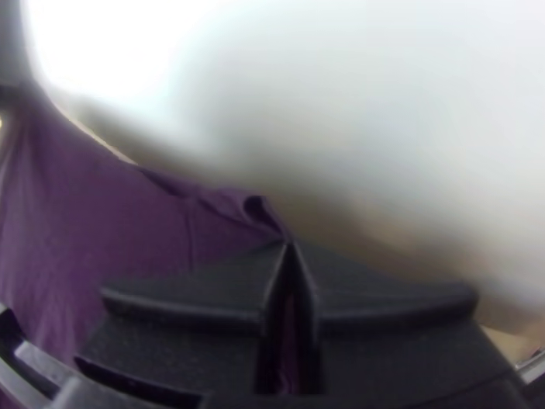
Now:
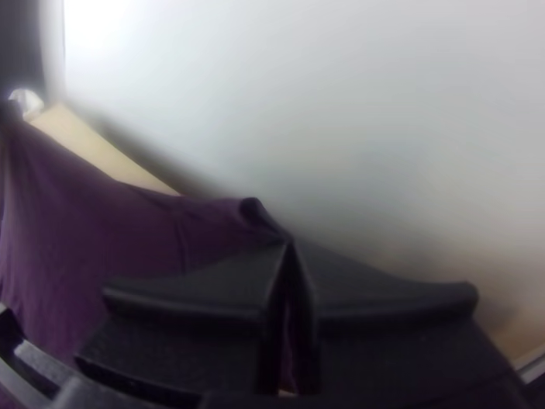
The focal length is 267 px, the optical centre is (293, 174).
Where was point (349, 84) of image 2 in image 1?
[391, 14]
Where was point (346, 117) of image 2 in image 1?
[388, 61]
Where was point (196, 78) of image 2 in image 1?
[178, 30]
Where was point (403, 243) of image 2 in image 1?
[456, 230]
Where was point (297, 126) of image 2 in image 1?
[317, 77]
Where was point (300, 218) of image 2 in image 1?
[323, 202]
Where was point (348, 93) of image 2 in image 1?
[391, 27]
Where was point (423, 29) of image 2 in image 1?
out of view
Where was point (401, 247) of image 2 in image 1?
[453, 235]
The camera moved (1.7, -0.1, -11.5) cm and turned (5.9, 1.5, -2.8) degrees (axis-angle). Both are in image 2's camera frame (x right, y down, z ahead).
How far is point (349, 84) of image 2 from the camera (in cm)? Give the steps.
Match in image 1: (391, 14)
Lens distortion: too large to triangulate
Depth ≈ 32.4 cm
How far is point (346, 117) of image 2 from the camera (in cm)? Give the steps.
Match in image 1: (388, 61)
Lens distortion: too large to triangulate
Depth ≈ 34.8 cm
